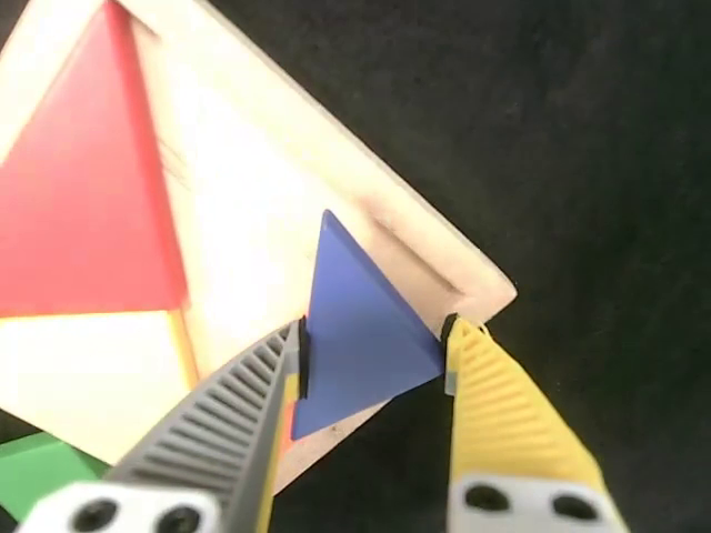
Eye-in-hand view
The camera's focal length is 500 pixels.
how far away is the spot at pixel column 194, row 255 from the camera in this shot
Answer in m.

0.129 m

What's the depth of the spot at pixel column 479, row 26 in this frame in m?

0.109 m

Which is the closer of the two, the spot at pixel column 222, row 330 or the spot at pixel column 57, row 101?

The spot at pixel column 57, row 101

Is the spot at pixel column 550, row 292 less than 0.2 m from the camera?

Yes

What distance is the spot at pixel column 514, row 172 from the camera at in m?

0.123 m

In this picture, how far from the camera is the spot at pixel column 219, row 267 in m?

0.130 m

